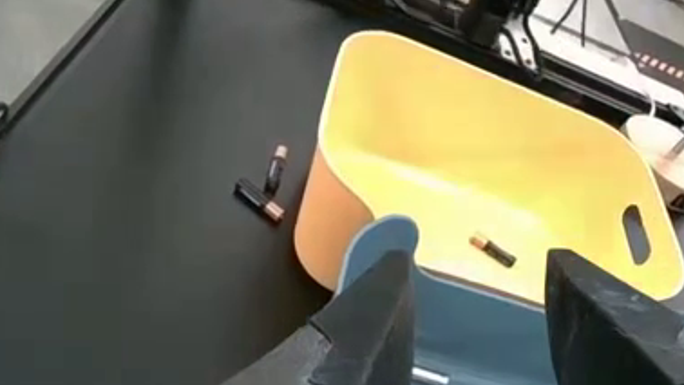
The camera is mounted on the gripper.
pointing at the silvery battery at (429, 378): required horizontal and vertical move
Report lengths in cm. 0.3 cm left, 21.2 cm down
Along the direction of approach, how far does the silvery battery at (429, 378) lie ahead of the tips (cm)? 23.1 cm
